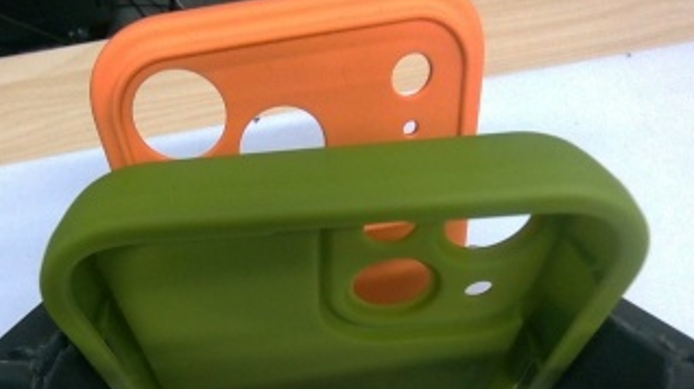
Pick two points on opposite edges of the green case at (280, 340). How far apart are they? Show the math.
Actual size ≈ 7.7 cm
Opposite edges: (89, 356), (604, 315)
Size in the image = √((604 - 89)² + (356 - 315)²) = 517 px
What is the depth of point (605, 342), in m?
0.07
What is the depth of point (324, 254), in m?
0.07
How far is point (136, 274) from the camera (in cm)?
6.9
